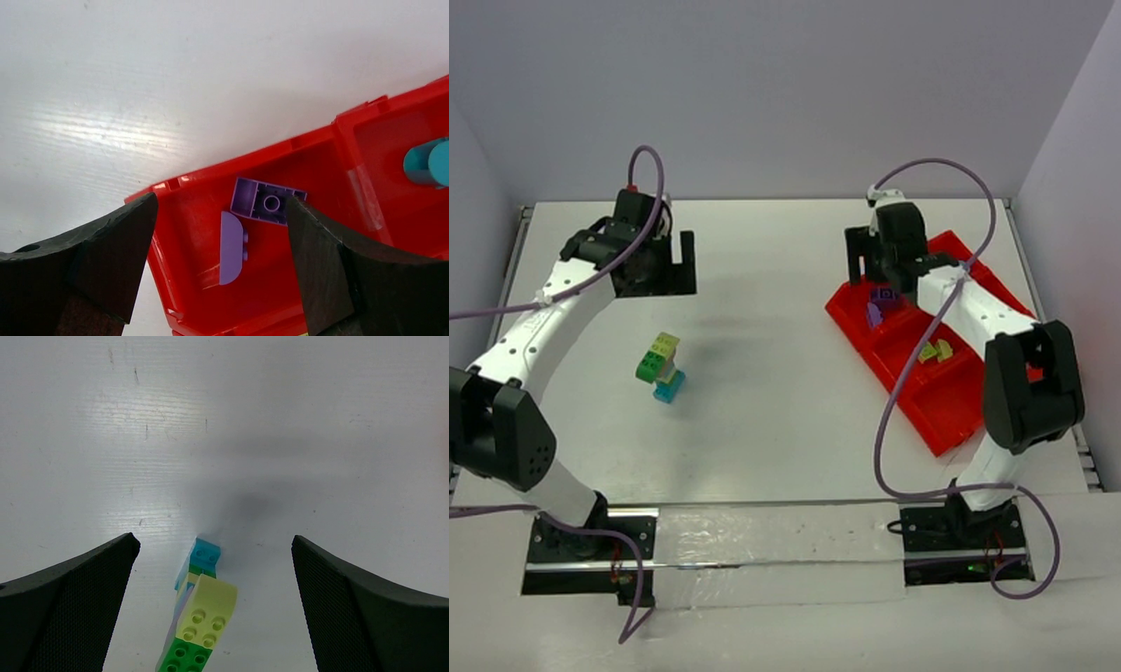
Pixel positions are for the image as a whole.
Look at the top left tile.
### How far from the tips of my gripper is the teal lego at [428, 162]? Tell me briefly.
Measured at the fingertips, my distance to the teal lego at [428, 162] is 0.191 m.

